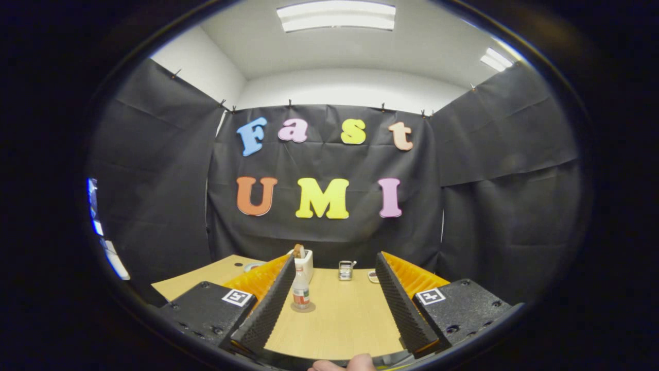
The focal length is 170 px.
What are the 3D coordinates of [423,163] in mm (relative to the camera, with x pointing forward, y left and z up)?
(1148, -683, 253)

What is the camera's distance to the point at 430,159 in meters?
1.142

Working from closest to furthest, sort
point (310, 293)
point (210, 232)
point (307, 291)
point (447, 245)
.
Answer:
point (307, 291), point (310, 293), point (447, 245), point (210, 232)

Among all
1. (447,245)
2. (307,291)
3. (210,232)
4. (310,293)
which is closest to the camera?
(307,291)

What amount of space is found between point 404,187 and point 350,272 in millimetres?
720

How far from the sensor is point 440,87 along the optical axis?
5.721ft

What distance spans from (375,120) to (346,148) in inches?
16.59

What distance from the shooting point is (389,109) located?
1.295 meters

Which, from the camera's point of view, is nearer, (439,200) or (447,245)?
(447,245)

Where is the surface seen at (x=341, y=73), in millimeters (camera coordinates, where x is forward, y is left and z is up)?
(1876, -108, 1984)

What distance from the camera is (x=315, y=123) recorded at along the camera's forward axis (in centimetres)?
124.3

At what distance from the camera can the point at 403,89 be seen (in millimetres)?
1741

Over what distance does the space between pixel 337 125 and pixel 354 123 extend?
0.141 meters

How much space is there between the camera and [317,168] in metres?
1.145

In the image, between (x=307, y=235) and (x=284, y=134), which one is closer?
(x=307, y=235)

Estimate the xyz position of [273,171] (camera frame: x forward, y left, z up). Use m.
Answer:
(1.147, 0.437, 0.165)

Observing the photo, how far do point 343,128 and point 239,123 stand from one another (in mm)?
976

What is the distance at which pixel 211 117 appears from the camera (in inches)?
43.65

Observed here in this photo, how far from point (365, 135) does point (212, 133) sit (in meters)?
1.352

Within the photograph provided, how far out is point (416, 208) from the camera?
106.4cm

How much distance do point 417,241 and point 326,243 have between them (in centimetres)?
61.7

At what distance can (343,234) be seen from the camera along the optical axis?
1024mm

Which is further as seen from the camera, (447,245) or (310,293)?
(447,245)
